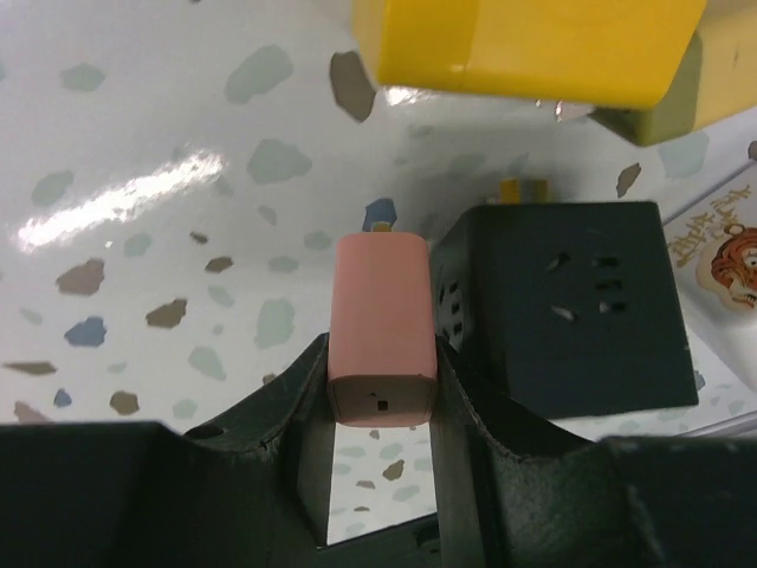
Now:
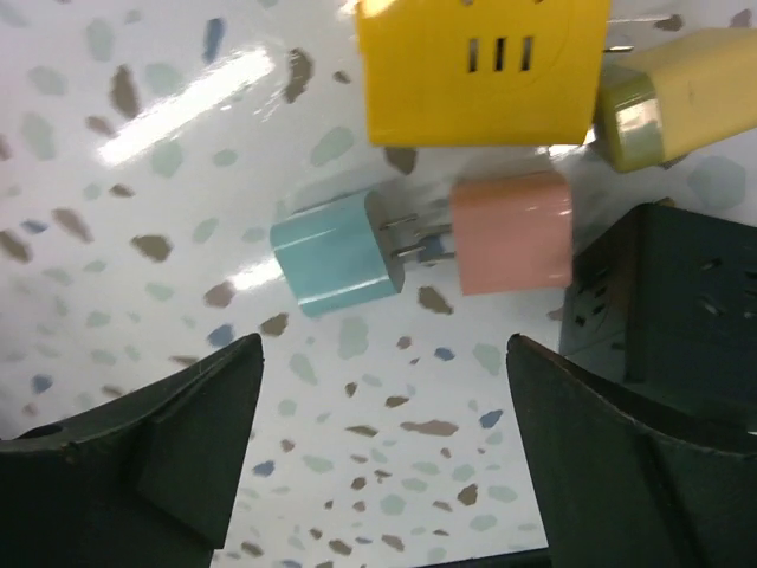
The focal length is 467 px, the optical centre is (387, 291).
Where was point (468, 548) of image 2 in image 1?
[389, 518]
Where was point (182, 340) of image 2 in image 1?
[23, 341]
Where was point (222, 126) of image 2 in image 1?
[77, 25]
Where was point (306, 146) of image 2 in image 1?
[220, 71]
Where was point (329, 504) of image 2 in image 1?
hidden
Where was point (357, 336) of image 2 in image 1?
[281, 321]
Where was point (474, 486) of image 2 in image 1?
[401, 462]
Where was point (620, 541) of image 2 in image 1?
on the gripper
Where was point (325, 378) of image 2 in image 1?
[237, 371]
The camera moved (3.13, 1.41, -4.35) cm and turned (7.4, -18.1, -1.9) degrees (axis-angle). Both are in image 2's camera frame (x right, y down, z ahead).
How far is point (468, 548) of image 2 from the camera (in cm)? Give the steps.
Same point in image 1: (389, 518)
Lens distortion: small
Without the rotation = (389, 518) rotated by (-7.4, 18.1, 1.9) degrees = (538, 616)
Disparity in x = 538 - 468 = 70 px
Pixels from centre = 538 - 387 = 151 px
Depth = (focal length · move right - pixels from centre · move ahead) / disparity = (467 · 3.13 - 151 · (-4.35)) / 70 = (1461.71 - (-656.85)) / 70 = 2118.56 / 70 = 30.3 cm
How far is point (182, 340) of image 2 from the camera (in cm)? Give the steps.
Same point in image 1: (23, 341)
Lens distortion: small
Without the rotation = (23, 341) rotated by (-7.4, 18.1, 1.9) degrees = (212, 382)
Disparity in y = 382 - 340 = 42 px
Pixels from centre = 382 - 291 = 91 px
Depth = (focal length · move down - pixels from centre · move ahead) / disparity = (467 · 1.41 - 91 · (-4.35)) / 42 = (658.47 - (-395.85)) / 42 = 1054.32 / 42 = 25.1 cm
